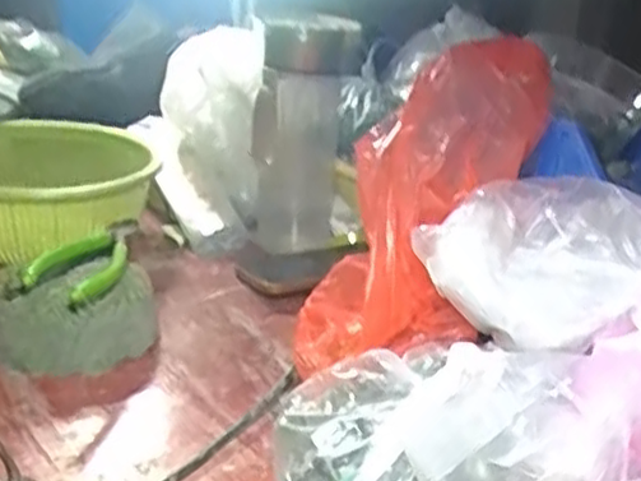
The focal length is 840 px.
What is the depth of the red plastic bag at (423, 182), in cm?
52.8
